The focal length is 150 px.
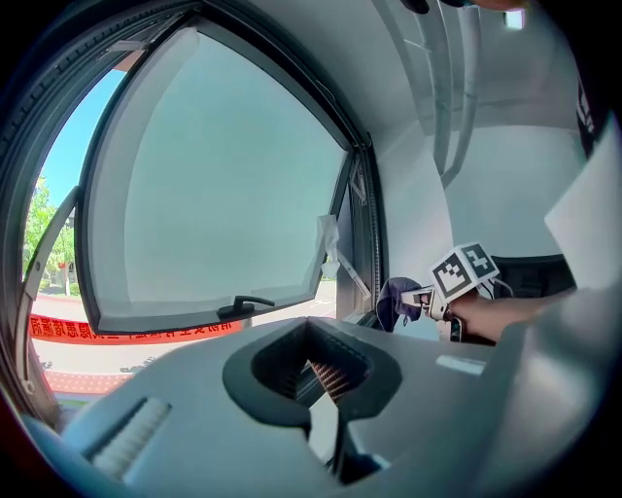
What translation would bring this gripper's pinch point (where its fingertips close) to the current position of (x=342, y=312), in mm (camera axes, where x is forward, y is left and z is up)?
(594, -162, -281)

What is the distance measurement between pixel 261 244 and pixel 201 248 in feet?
0.60

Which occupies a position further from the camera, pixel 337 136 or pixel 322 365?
pixel 337 136

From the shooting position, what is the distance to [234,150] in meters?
0.32

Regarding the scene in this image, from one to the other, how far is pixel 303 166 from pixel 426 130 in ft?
2.02

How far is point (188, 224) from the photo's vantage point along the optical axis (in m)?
0.29

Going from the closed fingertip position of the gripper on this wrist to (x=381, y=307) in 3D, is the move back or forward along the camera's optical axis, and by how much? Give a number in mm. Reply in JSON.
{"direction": "forward", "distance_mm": 224}

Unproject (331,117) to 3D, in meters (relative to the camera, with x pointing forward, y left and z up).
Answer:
(0.451, -0.087, 0.500)

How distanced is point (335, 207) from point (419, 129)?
0.57m

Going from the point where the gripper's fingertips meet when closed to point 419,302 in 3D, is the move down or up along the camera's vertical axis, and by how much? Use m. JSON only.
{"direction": "down", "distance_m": 0.052}

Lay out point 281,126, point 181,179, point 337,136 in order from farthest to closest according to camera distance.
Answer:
point 337,136 > point 281,126 > point 181,179

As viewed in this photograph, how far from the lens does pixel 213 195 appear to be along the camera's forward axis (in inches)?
12.44

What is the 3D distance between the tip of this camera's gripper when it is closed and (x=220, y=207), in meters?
0.36

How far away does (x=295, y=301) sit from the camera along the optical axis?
0.63 m

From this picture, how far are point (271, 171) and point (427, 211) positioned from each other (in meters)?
0.59

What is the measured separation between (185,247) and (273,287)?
13.21 inches

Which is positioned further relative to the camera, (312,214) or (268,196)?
(312,214)

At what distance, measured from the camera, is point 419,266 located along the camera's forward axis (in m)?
0.49

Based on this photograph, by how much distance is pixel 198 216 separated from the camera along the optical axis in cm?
30.3

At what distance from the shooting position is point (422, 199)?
0.49 m

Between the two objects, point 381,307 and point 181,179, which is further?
point 381,307

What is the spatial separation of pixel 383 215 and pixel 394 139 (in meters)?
0.40

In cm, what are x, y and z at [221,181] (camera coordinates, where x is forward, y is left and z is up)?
(32.0, 22.3, 16.7)

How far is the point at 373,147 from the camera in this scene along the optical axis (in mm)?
632

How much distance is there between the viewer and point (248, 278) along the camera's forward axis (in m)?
0.45

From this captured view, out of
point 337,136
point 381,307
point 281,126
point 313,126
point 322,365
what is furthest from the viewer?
point 337,136

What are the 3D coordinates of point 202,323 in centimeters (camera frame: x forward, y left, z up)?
(32.8, 29.6, -21.2)
